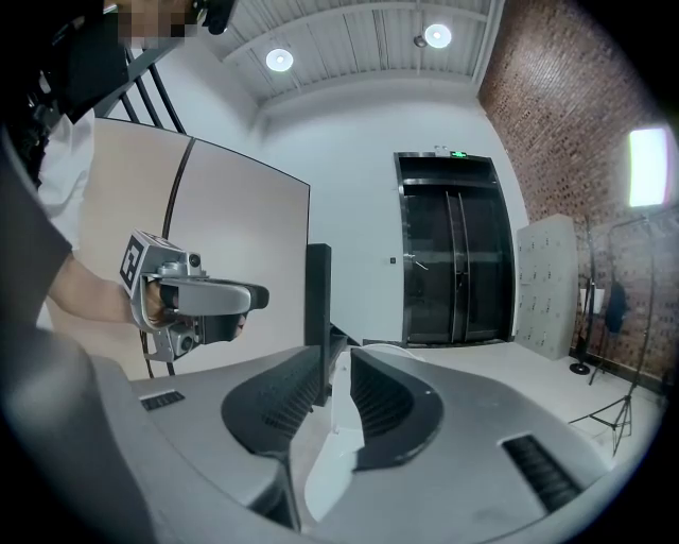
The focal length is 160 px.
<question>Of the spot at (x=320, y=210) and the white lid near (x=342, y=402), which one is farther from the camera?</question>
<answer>spot at (x=320, y=210)</answer>
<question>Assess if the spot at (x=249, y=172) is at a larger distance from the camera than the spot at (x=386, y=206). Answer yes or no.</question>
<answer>no</answer>
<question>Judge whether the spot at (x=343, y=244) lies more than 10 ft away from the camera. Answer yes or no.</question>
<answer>no</answer>
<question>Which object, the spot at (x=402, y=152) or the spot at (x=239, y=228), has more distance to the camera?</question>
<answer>spot at (x=402, y=152)</answer>
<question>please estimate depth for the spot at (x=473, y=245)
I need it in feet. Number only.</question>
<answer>6.9</answer>
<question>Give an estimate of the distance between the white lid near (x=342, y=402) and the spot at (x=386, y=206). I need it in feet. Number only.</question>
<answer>8.3</answer>
